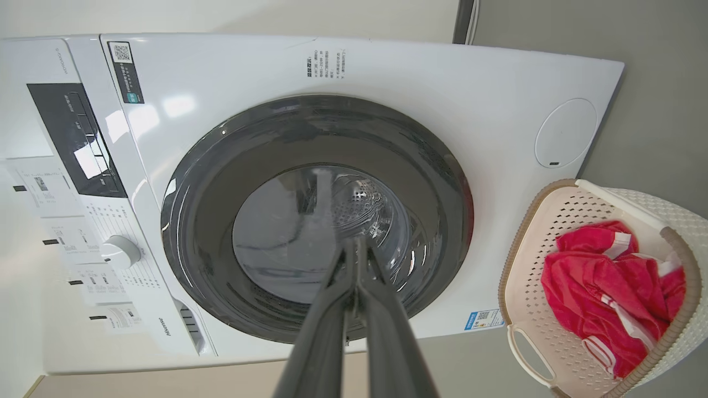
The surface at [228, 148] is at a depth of thirty-three centimetres.
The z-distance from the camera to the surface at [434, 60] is thirty-six centimetres.
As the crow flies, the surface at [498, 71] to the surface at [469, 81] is five centimetres.
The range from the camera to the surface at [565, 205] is forty-two centimetres.
